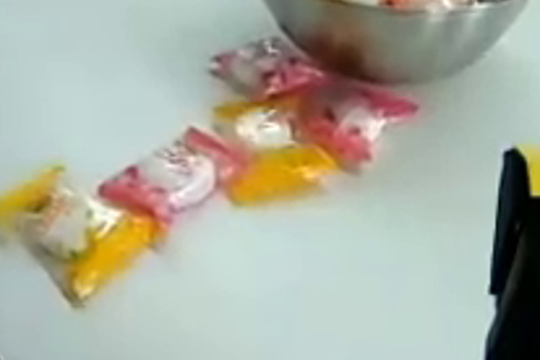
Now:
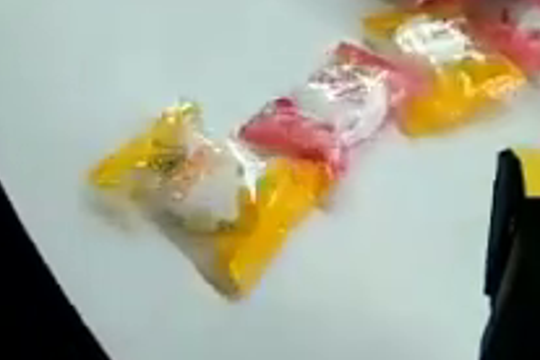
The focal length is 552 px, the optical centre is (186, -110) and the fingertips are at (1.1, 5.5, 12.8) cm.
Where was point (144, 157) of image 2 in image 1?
[24, 200]
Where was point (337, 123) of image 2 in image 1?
[168, 189]
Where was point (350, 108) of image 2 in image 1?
[180, 178]
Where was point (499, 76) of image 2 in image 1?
[314, 164]
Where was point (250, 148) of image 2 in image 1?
[103, 201]
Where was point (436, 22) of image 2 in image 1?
[271, 115]
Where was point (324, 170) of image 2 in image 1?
[156, 222]
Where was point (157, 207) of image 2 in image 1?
[30, 237]
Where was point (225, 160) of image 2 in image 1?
[78, 205]
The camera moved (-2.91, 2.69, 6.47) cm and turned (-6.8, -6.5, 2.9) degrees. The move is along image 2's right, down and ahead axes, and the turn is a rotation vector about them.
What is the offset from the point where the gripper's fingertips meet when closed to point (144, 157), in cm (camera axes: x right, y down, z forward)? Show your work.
Same point in image 1: (24, 200)
Lens distortion: too large to triangulate
Estimated depth ≈ 17.9 cm
Right of the camera ≈ -1.5 cm
Down from the camera ≈ 9.5 cm
Offset = (right, down, depth) - fingertips = (-1.5, 9.5, 17.9) - (1.1, 5.5, 12.8) = (-2.6, 4.0, 5.1) cm
Between the fingers? no
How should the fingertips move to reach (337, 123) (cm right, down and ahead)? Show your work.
Same point in image 1: (168, 189)
Lens distortion: too large to triangulate
Estimated depth ≈ 18.1 cm
Right of the camera ≈ 5.4 cm
Down from the camera ≈ 8.4 cm
Offset = (right, down, depth) - fingertips = (5.4, 8.4, 18.1) - (1.1, 5.5, 12.8) = (4.3, 2.9, 5.3) cm
Between the fingers? no
